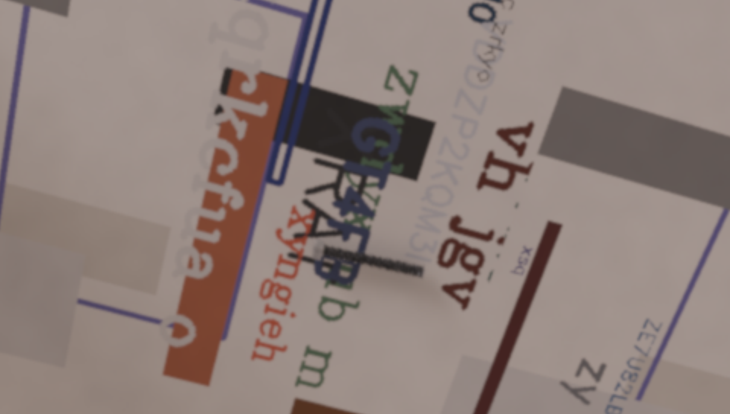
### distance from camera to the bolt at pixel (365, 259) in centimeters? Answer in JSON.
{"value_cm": 19.8}

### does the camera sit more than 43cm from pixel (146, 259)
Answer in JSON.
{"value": false}

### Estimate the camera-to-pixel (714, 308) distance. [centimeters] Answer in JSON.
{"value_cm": 20.4}

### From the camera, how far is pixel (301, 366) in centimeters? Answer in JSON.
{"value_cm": 21.0}

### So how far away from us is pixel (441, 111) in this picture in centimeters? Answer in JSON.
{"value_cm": 19.0}

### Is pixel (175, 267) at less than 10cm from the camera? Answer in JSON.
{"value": false}

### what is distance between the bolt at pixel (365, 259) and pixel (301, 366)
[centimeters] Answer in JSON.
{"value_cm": 3.2}

